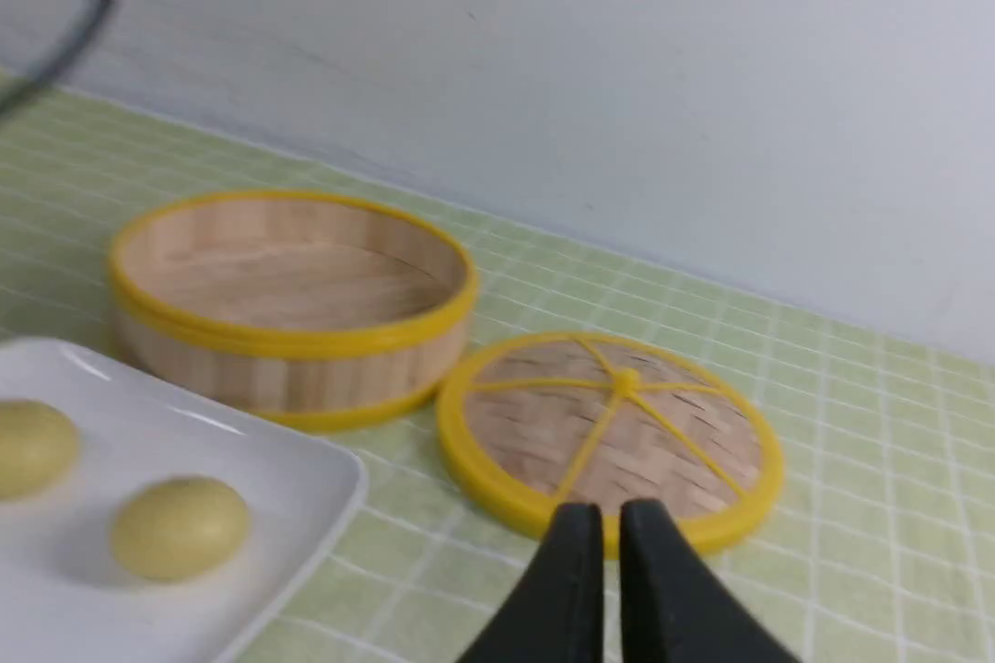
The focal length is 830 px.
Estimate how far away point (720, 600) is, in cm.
8.7
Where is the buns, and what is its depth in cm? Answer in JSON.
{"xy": [17, 447], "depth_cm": 37.0}
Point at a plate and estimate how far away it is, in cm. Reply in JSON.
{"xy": [272, 471], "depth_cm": 43.8}
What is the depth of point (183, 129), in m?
0.881
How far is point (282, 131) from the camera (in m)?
0.856
